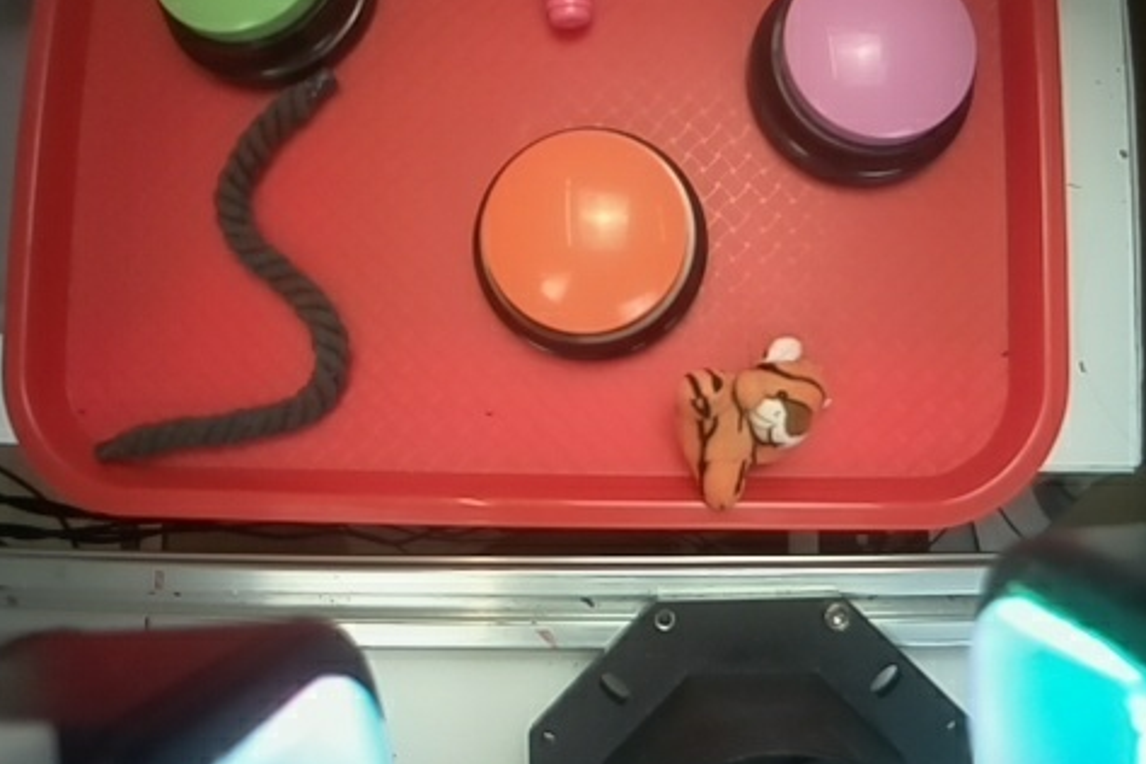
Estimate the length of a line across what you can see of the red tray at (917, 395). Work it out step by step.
Real size ≈ 41.6 cm
Opposite edges: (20, 160), (1062, 160)
Size in pixels = 1062 - 20 = 1042 px
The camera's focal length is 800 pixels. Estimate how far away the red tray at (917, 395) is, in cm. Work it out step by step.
Distance = focal length × real size / size in pixels = 800 × 41.6 / 1042 = 31.9 cm
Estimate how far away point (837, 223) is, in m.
0.316
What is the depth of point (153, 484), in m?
0.304
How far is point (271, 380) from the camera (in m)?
0.311
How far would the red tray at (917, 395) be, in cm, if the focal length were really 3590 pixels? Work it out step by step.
Distance = focal length × real size / size in pixels = 3590 × 41.6 / 1042 = 143.3 cm
